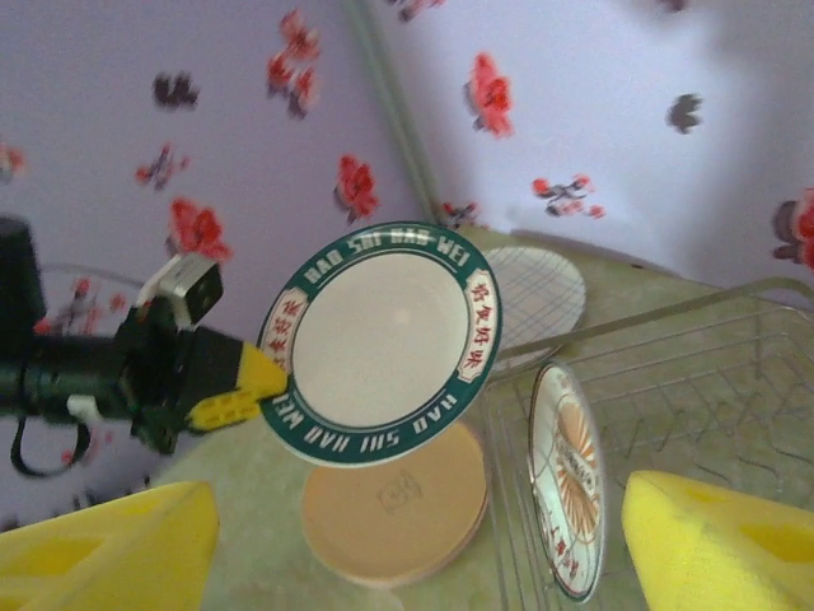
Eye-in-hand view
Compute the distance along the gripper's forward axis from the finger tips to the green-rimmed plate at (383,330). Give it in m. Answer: 0.241 metres
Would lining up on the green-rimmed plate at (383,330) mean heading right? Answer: nope
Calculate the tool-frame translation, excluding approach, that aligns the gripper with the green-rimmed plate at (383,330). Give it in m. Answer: 0.021 metres to the left, 0.090 metres down
